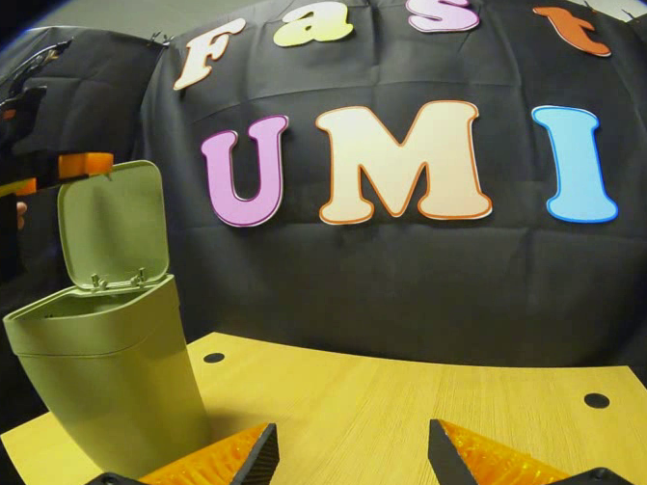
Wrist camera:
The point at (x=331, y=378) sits 56.5 centimeters from the camera.
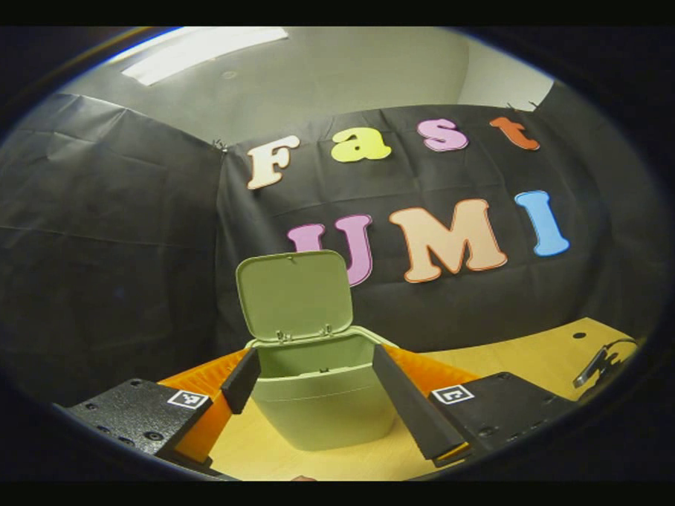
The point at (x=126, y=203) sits 49.3 centimeters from the camera.
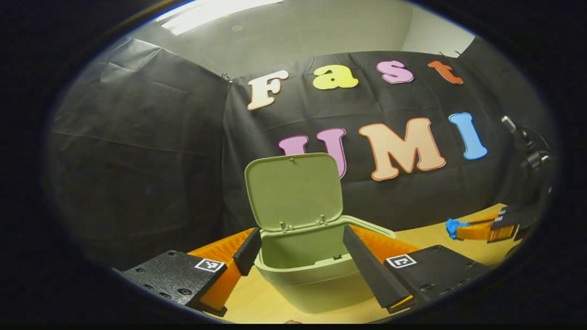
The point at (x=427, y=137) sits 56.5 centimeters from the camera.
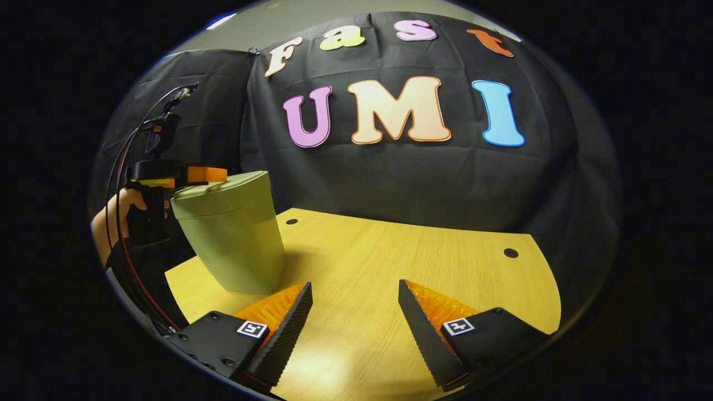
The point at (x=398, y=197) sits 66.0 centimeters from the camera.
